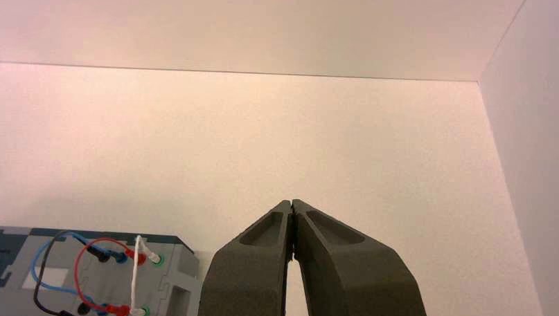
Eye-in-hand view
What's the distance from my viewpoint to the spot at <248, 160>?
Around 52 centimetres.
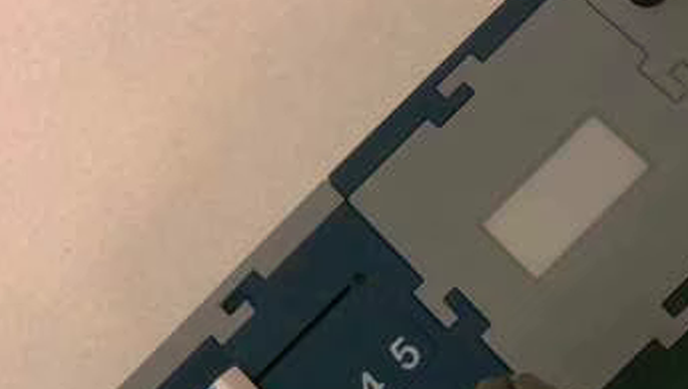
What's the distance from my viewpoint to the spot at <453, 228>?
Around 27 centimetres.
